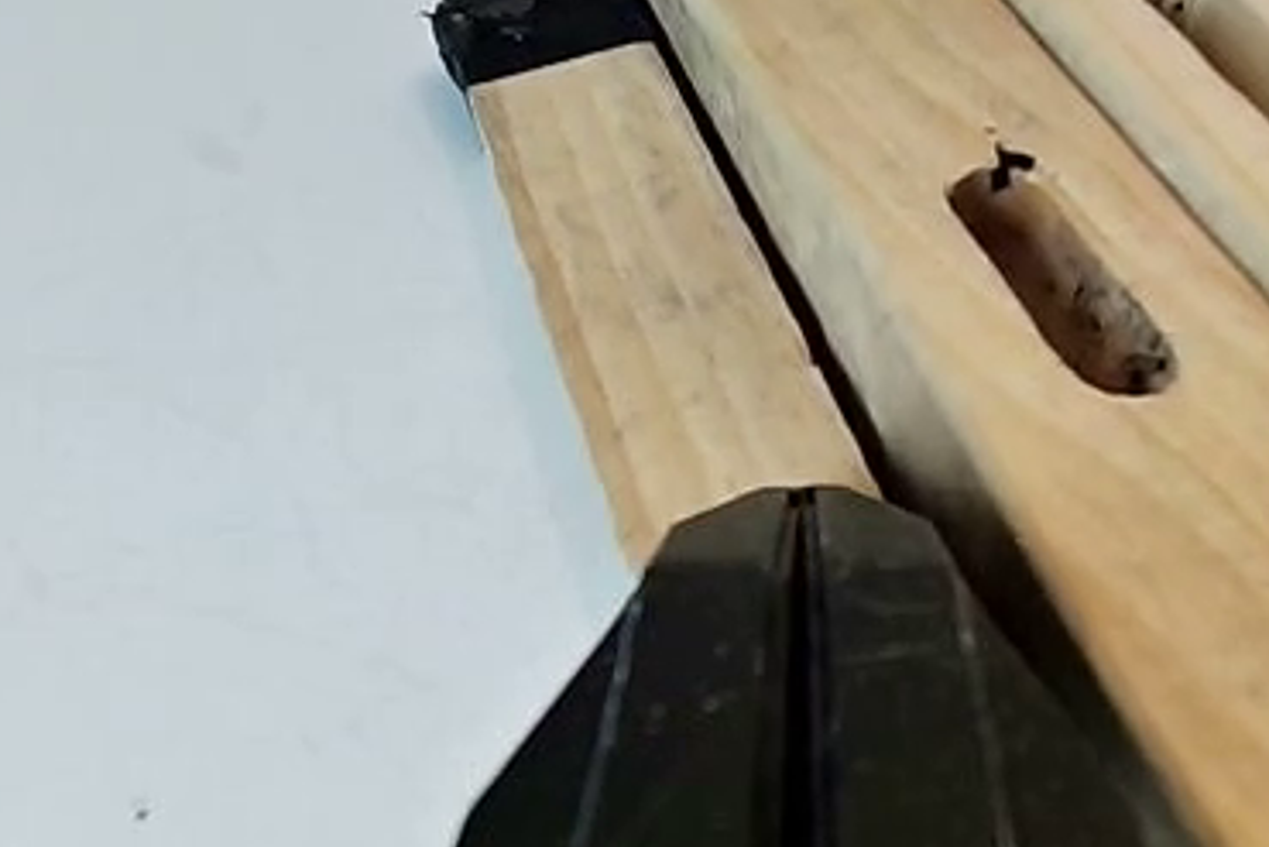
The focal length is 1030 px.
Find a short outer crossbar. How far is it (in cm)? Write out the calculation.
Position in the image: (646, 272)
Edges: (532, 288), (748, 208)
Span in pixels = √((748 − 532)² + (288 − 208)²) = 230 px
Physical span ≈ 2.6 cm
Distance from the camera = focal length × physical span ÷ span in pixels = 1030 × 2.6 ÷ 230 = 11.6 cm
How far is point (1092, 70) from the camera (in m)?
0.11
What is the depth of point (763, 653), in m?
0.07
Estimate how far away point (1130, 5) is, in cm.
12.1
